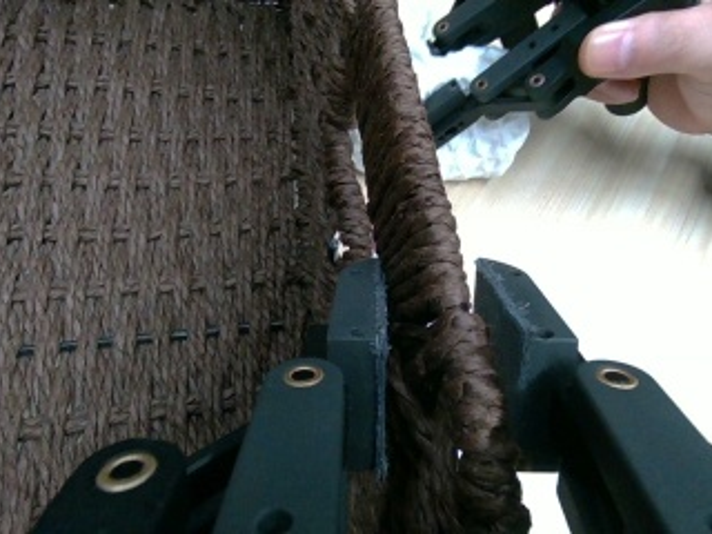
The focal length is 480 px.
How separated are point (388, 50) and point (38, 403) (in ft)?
0.534

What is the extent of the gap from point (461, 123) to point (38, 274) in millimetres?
177

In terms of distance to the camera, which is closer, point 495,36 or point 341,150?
point 341,150

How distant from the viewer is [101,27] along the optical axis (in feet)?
0.807

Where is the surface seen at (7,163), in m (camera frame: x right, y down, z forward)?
(-0.144, -0.043, 0.208)

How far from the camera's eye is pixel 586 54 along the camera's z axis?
6.83 inches

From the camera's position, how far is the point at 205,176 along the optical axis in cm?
21.8

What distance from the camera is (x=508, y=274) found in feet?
0.318

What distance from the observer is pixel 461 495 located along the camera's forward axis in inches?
2.82

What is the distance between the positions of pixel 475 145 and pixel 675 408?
0.180 meters

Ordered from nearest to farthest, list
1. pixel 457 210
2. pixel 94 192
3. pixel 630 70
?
pixel 630 70
pixel 94 192
pixel 457 210

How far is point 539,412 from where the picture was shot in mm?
76

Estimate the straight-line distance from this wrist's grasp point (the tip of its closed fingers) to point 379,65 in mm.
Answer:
67

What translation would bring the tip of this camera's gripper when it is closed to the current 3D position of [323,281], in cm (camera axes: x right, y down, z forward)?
(-2.9, -0.2, 7.8)

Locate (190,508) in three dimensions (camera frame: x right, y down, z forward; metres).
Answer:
(-0.021, 0.031, 0.063)

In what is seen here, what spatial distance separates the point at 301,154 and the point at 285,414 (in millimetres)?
181

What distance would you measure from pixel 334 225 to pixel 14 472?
0.128 m

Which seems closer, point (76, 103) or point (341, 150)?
point (341, 150)

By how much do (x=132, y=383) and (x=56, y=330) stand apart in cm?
3.5

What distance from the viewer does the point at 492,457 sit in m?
0.071

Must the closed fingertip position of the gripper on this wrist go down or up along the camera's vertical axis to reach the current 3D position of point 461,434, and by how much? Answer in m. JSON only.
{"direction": "down", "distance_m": 0.018}

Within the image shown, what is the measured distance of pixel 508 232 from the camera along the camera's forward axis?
24.0cm

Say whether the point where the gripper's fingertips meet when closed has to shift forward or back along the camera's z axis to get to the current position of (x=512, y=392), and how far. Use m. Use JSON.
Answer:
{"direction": "back", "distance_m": 0.035}

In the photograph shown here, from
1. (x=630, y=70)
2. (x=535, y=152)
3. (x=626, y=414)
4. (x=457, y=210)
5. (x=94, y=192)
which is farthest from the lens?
(x=535, y=152)

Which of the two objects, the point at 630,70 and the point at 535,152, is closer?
the point at 630,70

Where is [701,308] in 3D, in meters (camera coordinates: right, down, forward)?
(0.179, 0.021, 0.237)

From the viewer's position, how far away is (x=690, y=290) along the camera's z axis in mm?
241
